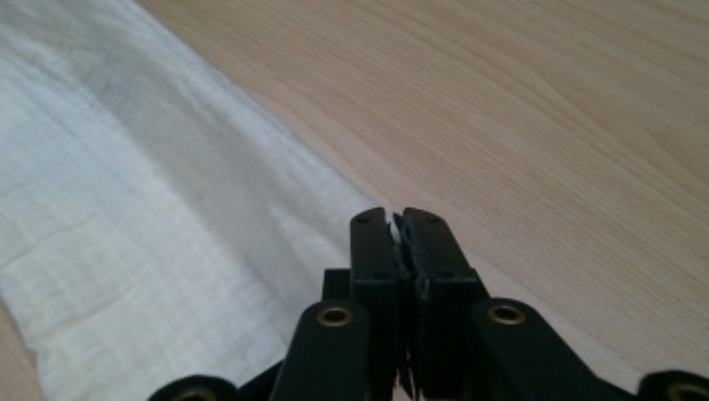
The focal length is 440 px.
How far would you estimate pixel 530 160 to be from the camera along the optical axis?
0.20 metres

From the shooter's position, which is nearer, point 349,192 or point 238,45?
point 349,192

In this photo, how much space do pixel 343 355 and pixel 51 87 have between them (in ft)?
0.81

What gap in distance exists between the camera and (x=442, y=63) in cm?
23.5

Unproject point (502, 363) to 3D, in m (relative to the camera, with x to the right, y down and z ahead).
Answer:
(0.020, 0.022, 0.059)

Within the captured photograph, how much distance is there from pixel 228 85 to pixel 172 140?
4.4cm

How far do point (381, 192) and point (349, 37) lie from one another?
110mm

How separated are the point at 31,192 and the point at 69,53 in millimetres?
104

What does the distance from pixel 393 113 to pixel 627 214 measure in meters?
0.11

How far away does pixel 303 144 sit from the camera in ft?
0.67

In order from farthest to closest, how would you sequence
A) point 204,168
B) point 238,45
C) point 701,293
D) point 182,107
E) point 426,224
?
point 238,45 → point 182,107 → point 204,168 → point 701,293 → point 426,224

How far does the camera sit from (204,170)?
7.66 inches

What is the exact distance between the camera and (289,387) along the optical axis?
0.06 meters

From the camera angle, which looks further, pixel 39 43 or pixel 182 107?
pixel 39 43

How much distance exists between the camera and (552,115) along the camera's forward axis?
210mm

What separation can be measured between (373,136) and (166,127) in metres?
0.10

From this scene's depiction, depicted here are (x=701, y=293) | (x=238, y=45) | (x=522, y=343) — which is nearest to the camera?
(x=522, y=343)

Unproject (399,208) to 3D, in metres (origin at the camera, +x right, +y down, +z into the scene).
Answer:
(0.019, 0.003, 0.183)

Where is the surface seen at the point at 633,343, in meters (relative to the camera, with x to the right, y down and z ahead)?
(0.097, 0.050, 0.148)

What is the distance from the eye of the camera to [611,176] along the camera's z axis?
18.9 cm

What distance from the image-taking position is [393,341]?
0.07 metres

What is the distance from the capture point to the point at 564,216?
0.584 ft
